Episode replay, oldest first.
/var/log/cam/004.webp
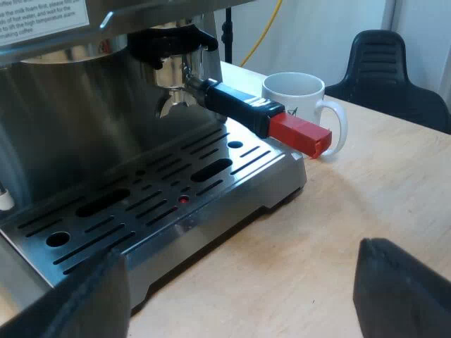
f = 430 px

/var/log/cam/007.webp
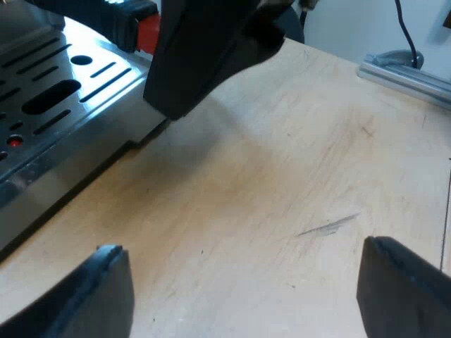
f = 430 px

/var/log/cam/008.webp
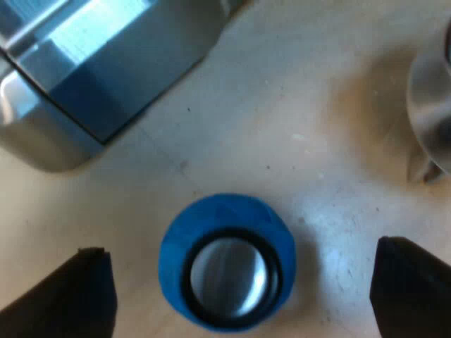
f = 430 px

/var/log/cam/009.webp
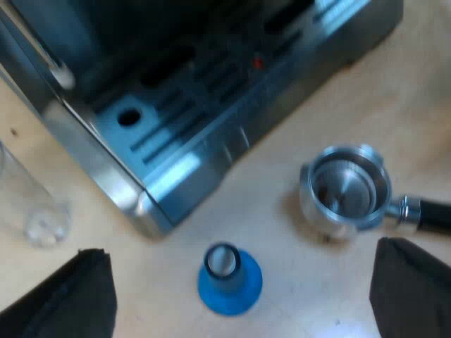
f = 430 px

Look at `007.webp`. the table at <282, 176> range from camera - 40.2 centimetres
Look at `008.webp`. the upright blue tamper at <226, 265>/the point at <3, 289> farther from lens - the point at <3, 289>
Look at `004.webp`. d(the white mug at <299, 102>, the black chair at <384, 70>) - 73.7 centimetres
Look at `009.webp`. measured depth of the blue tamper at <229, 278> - 27.4 centimetres
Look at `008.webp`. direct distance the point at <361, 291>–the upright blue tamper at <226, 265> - 7.0 centimetres
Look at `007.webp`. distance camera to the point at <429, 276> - 9.2 centimetres
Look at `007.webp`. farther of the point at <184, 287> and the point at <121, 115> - the point at <121, 115>
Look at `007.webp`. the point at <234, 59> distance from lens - 20.0 centimetres
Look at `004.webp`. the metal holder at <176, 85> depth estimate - 39.1 centimetres
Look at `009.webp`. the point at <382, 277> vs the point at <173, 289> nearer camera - the point at <382, 277>
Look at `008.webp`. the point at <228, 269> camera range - 12.3 centimetres
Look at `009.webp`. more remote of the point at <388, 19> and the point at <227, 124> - the point at <388, 19>
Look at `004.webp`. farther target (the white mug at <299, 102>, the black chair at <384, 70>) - the black chair
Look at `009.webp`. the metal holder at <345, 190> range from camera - 31.8 centimetres
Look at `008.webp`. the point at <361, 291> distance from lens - 16.7 centimetres
